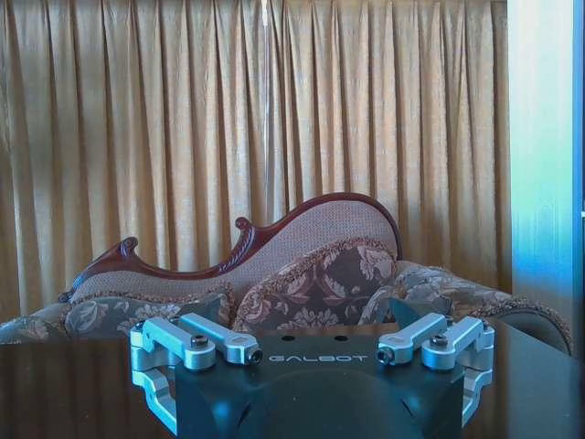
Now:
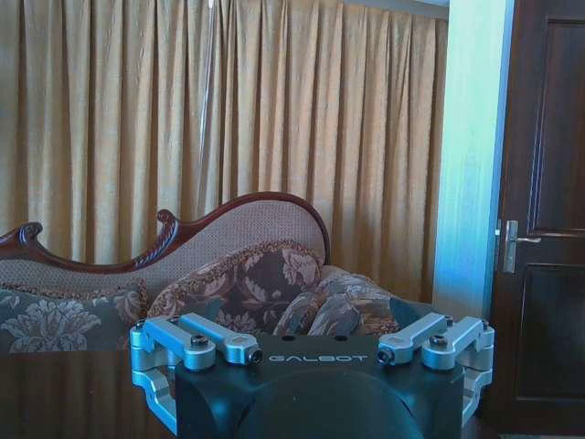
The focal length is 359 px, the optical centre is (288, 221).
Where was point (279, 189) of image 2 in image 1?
[343, 190]
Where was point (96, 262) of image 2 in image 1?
[179, 269]
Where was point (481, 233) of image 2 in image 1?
[564, 217]
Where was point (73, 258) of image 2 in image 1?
[162, 267]
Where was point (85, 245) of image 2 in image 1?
[169, 256]
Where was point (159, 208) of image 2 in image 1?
[234, 216]
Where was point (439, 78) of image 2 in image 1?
[499, 61]
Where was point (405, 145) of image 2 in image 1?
[468, 135]
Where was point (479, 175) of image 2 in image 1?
[556, 156]
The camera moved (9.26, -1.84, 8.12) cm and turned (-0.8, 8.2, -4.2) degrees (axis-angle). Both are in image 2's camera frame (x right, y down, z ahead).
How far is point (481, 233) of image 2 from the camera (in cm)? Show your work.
Match in image 1: (564, 217)
Lens distortion: small
Corrected for the turn = (564, 217) rotated by (0.8, -8.2, 4.2) degrees = (490, 229)
Shift in x = 490 - 481 = 9 px, too small to triangulate
Depth ~ 177.9 cm
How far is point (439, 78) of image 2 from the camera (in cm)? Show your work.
Match in image 1: (499, 61)
Lens distortion: small
Corrected for the turn = (499, 61) rotated by (0.8, -8.2, 4.2) degrees = (446, 80)
Shift in x = 446 - 439 = 7 px, too small to triangulate
Depth ~ 252.2 cm
